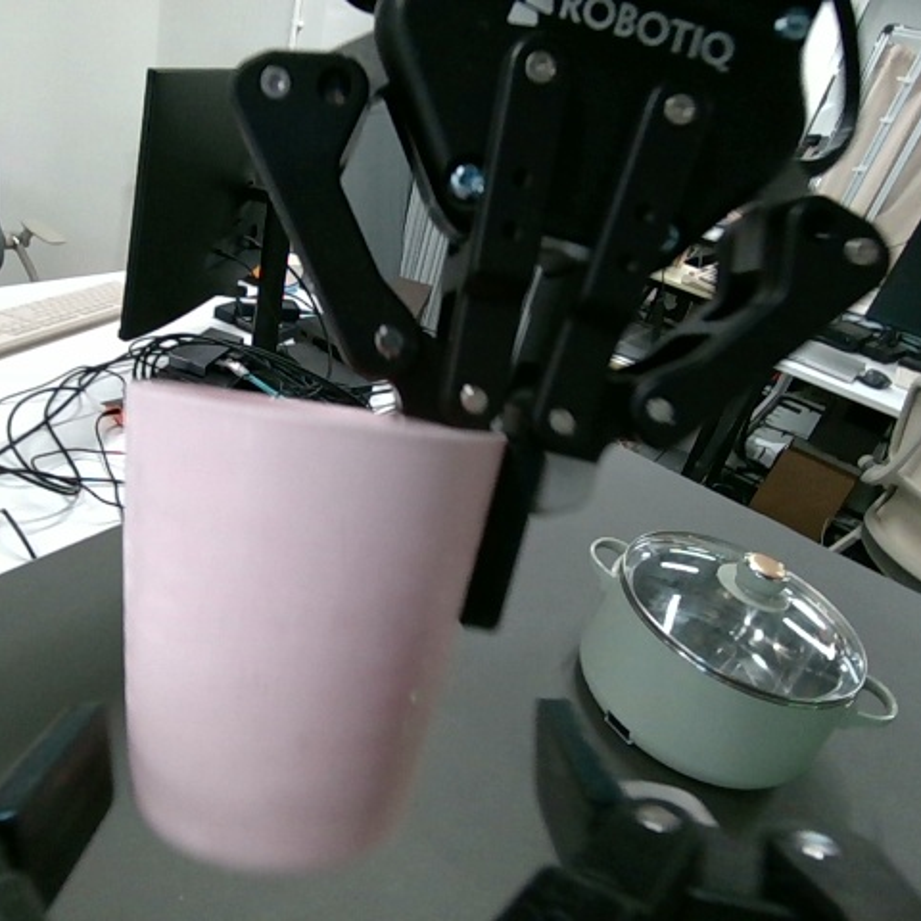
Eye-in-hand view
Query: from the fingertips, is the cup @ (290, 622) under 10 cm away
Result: Yes.
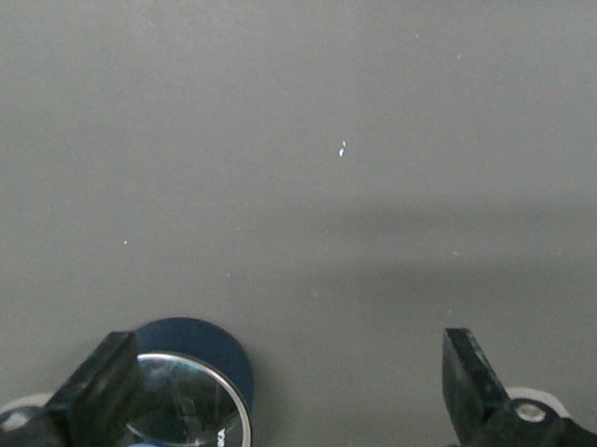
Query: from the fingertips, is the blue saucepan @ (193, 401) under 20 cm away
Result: No.
